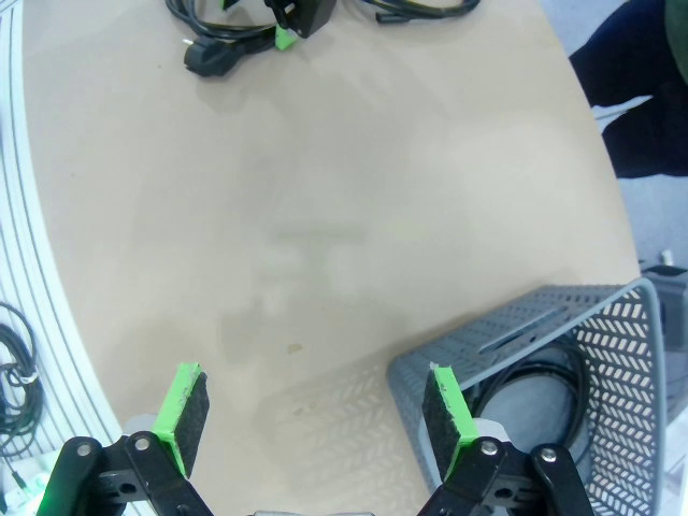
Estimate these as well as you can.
lens-to-pixel x=82, y=259 distance	11.9 inches.
pixel x=65, y=240 depth from viewpoint	11.8 inches.
distance from camera to pixel x=10, y=314	11.5 inches.
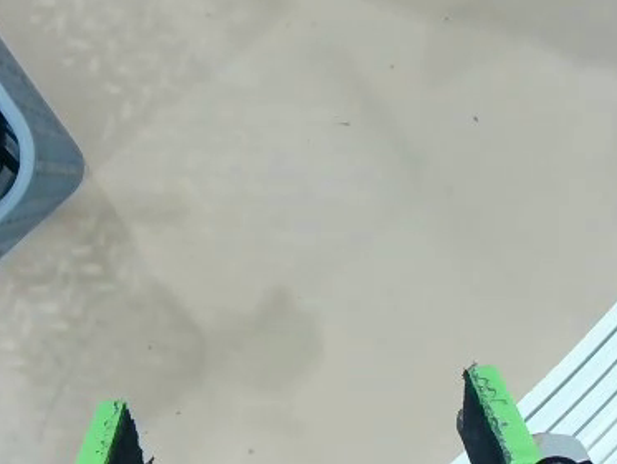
lens-to-pixel x=412, y=5 distance	13.1 inches.
pixel x=222, y=443 depth from viewpoint	13.3 inches.
distance from camera to pixel x=242, y=141	12.8 inches.
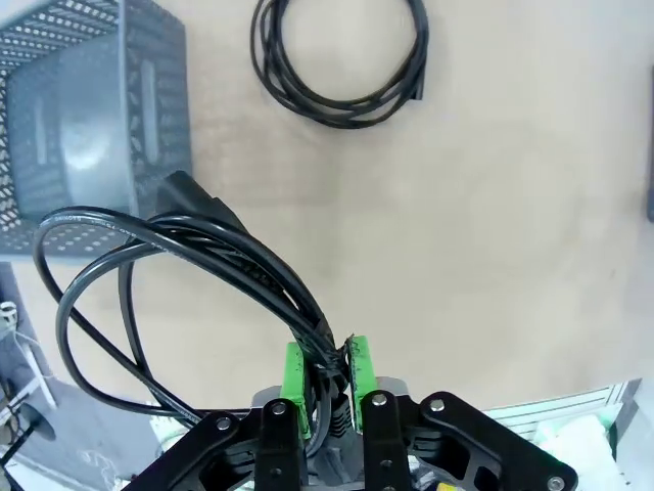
lens-to-pixel x=439, y=101 distance	12.2 inches.
pixel x=56, y=453 depth from viewpoint	82.6 inches.
distance from camera to pixel x=479, y=20	11.0 inches.
